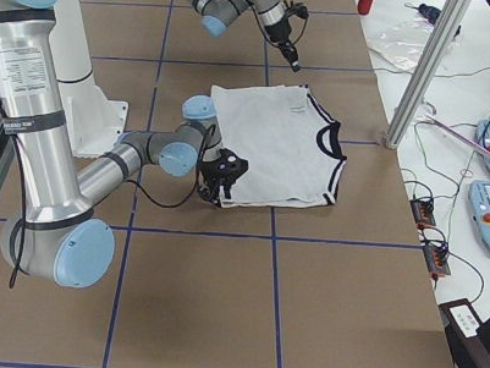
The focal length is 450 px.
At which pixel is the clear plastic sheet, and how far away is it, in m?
(403, 40), 1.972 m
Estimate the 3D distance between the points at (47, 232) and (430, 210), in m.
1.172
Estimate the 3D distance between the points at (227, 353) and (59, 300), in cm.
43.7
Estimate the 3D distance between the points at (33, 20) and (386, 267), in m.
0.998
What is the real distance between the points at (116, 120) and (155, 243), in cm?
48.7
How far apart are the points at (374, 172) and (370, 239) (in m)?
0.262
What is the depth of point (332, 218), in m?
1.279
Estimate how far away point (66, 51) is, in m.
1.197
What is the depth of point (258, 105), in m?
1.536
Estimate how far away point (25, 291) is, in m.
1.143
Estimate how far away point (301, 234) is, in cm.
125.1
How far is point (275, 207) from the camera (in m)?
1.297
